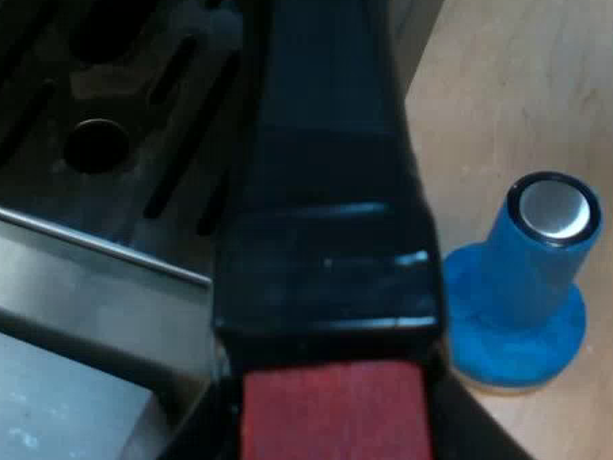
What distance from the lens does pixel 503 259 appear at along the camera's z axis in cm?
22.5

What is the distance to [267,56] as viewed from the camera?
109 millimetres

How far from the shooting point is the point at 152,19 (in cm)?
26.6

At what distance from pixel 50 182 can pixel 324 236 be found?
0.158 metres

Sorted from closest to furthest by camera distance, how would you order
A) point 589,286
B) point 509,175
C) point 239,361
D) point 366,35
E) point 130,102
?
point 239,361 → point 366,35 → point 130,102 → point 589,286 → point 509,175

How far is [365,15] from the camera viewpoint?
0.370 ft

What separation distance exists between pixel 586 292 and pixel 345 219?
208 mm

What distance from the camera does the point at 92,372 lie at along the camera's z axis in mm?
208

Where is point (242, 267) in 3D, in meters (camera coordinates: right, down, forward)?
(-0.007, 0.004, 0.091)

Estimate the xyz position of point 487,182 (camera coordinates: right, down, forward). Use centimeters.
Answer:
(6.6, -1.7, 30.4)

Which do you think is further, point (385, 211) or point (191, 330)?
point (191, 330)

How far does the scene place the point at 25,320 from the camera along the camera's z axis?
0.217 metres

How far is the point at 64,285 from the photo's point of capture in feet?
0.718

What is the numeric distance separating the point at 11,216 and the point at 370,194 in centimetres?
15.7

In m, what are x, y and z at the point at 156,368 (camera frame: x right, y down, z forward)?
(-0.039, 0.036, 0.211)

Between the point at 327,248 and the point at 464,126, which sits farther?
the point at 464,126

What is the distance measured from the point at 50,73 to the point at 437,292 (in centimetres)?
19.5

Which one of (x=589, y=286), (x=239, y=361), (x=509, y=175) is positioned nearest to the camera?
(x=239, y=361)

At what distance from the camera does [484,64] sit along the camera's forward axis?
334 mm

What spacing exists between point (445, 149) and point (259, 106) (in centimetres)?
21.6

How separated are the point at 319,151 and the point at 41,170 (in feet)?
0.508

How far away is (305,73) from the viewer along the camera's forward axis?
0.107 m

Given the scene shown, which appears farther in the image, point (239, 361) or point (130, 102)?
point (130, 102)
